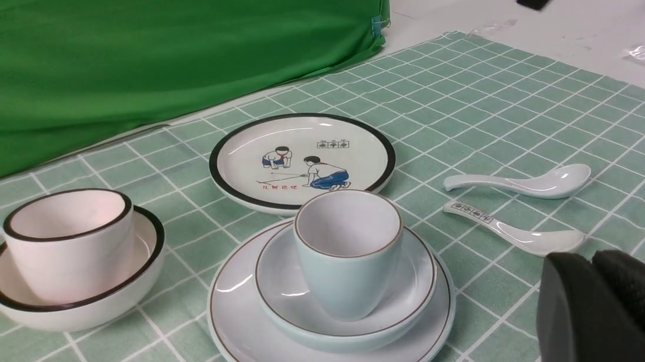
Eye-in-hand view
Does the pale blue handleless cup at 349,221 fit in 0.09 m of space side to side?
yes

